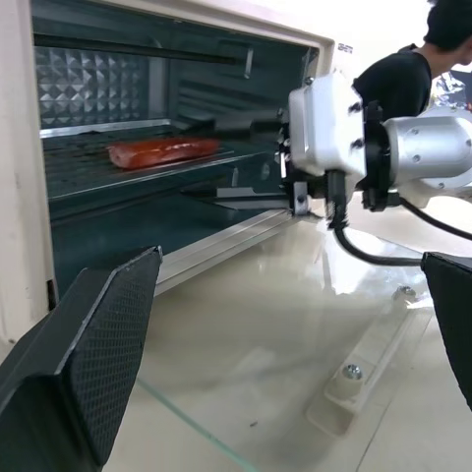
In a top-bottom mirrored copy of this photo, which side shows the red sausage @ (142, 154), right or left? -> left
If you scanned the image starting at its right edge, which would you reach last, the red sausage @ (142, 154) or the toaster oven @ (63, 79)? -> the toaster oven
